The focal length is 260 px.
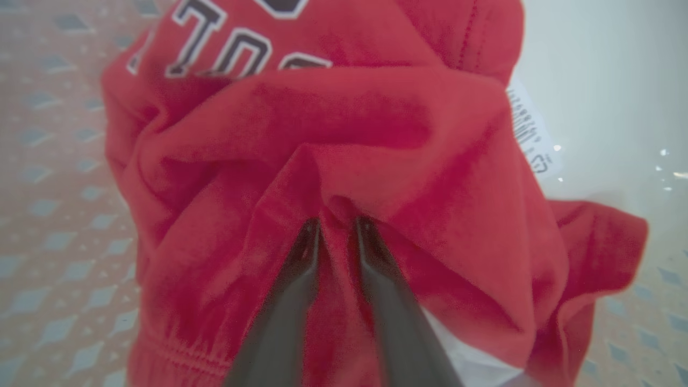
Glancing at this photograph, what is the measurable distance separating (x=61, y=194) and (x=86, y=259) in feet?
0.09

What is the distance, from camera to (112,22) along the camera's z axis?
90 millimetres

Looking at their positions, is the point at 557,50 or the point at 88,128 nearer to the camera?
the point at 88,128

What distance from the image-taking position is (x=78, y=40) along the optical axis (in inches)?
3.36

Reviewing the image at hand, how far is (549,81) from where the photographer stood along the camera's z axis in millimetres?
137

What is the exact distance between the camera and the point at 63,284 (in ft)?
0.31

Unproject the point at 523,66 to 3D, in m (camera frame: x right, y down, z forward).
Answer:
(0.096, -0.075, 0.137)

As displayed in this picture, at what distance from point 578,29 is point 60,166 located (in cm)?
24.7

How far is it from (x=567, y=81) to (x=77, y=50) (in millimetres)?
221

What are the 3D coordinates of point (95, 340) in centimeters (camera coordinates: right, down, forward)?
(-9.7, 5.2, 9.6)

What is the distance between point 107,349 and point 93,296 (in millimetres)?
22

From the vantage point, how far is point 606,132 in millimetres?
132

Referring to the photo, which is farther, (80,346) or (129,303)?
(129,303)

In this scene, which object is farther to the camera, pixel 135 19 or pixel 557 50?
pixel 557 50

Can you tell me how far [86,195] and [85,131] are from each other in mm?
28

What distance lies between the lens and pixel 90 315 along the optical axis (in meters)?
0.10

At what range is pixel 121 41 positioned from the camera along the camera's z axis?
0.10 metres

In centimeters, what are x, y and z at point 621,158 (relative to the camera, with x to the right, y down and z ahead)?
(14.5, -2.5, 13.0)

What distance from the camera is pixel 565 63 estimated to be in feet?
0.43

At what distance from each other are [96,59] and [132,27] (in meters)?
0.02

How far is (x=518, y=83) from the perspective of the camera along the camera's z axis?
0.461ft
